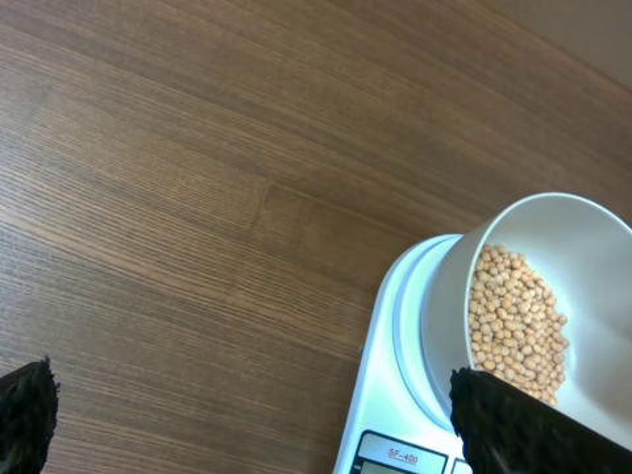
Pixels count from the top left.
### Moving forward 4 inches along where it's aimed, does the hand stay short of the bowl at pixel (598, 267)? (Y/N)
Y

### Compute the lateral displacement of the bowl at pixel (598, 267) from the center of the fingertips.
9.1 inches to the right

